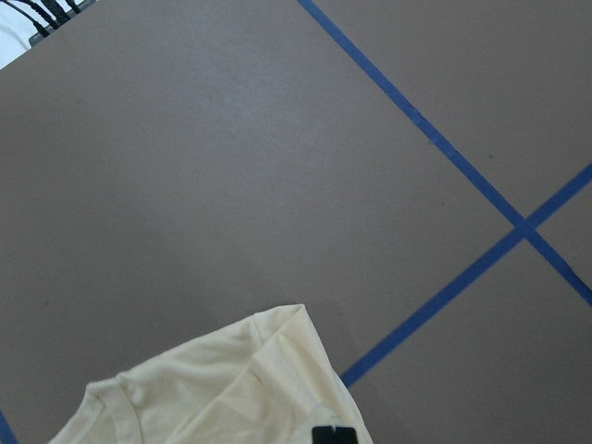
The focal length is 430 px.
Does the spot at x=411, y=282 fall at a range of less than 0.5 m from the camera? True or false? True.
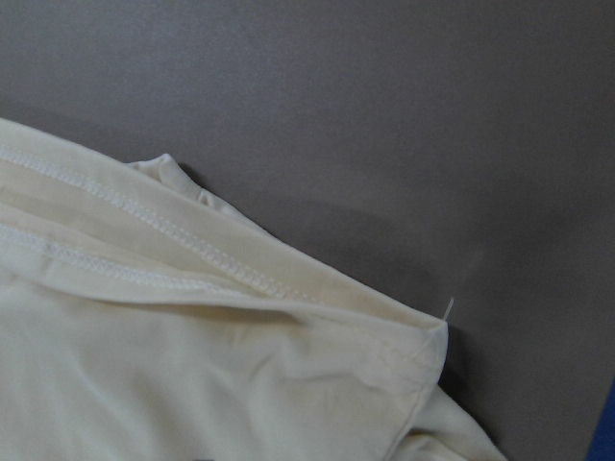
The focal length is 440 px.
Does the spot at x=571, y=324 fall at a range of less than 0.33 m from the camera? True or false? True.
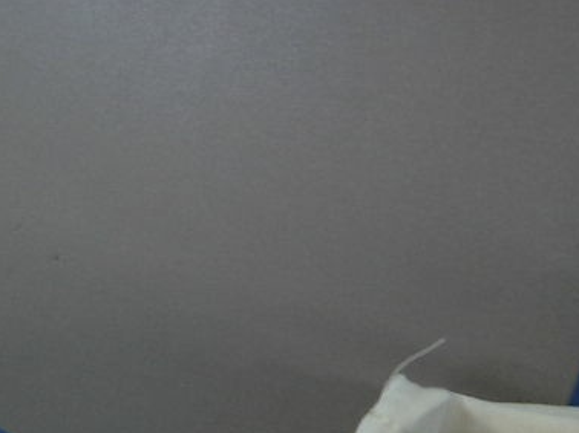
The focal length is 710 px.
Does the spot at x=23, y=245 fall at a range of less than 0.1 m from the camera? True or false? False.
